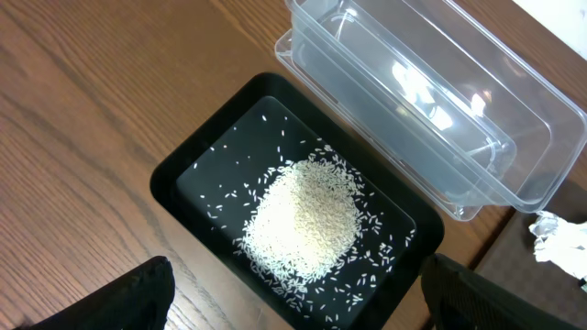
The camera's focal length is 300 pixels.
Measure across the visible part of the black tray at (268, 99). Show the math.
True size ≈ 28.7 cm
Opposite edges: (204, 124), (399, 301)
Size in pixels = √((399 − 204)² + (301 − 124)²) = 263 px
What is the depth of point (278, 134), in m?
0.357
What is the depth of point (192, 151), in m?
0.331
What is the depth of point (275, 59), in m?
0.385
